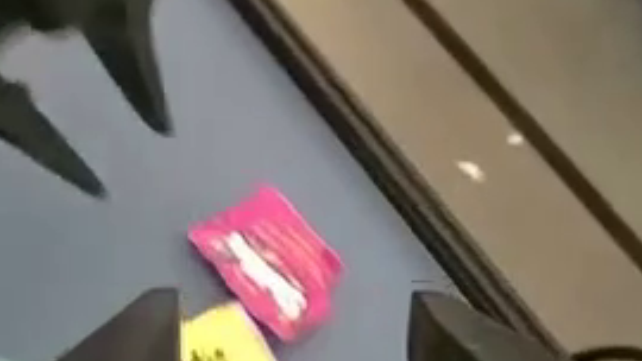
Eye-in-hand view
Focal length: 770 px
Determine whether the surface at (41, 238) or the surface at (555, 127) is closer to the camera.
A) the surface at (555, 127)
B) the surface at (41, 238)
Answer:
B
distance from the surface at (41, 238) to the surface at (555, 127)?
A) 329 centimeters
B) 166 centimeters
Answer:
B
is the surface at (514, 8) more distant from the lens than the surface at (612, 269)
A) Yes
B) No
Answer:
A
